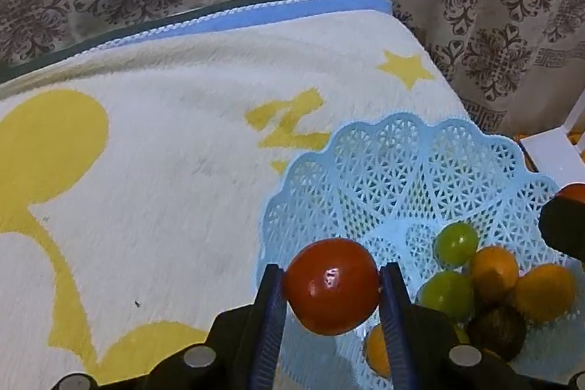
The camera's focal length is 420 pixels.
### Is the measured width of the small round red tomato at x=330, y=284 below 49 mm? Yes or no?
yes

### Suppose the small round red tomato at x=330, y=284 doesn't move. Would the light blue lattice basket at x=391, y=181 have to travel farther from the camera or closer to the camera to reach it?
closer

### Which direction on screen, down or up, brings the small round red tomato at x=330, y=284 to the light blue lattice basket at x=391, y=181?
up

